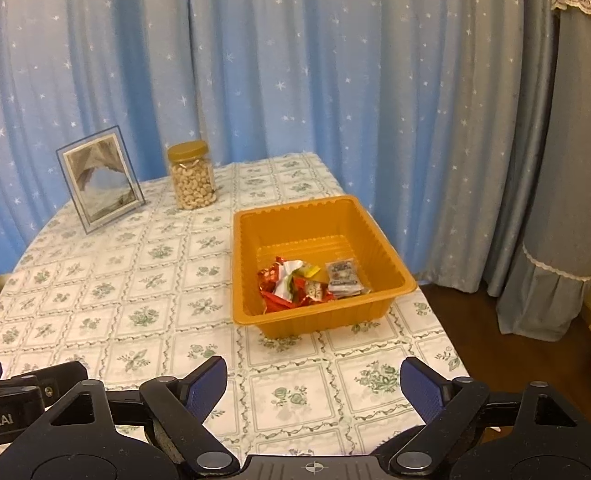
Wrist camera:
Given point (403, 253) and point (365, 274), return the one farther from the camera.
point (403, 253)
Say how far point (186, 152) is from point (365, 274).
0.467 m
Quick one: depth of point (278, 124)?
1.009 m
